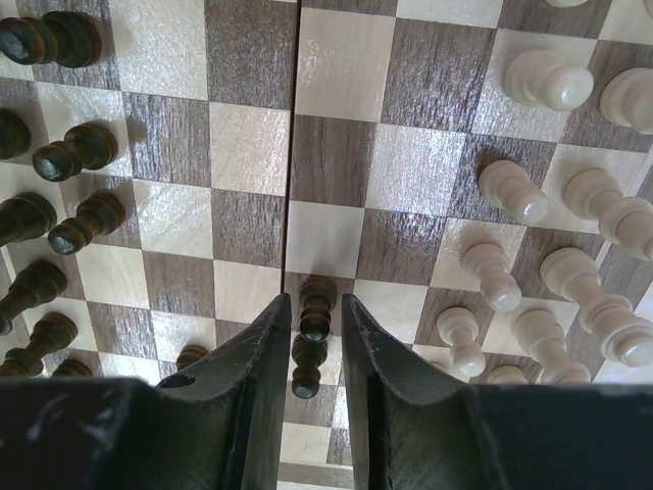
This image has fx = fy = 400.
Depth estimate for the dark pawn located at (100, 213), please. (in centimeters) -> 14.4 centimeters
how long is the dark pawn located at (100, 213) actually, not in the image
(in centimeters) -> 2.8 centimeters
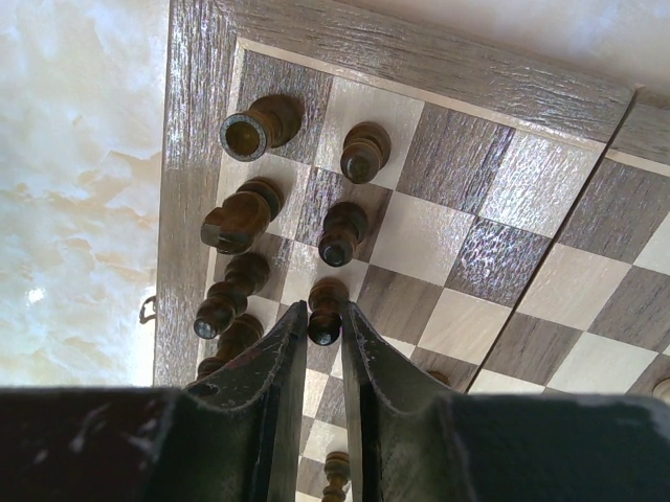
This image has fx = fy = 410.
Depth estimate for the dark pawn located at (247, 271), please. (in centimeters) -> 15.7 centimeters
